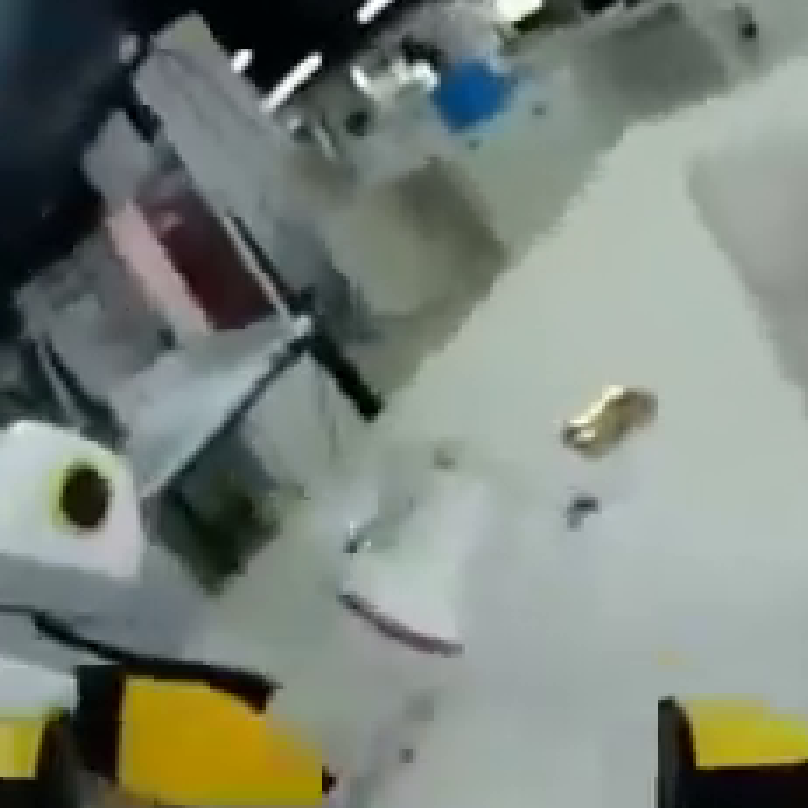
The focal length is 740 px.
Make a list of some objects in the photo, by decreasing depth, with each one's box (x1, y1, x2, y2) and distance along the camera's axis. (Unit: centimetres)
- blue object: [434, 63, 514, 133], 308.4 cm
- small gold object: [563, 385, 658, 458], 50.2 cm

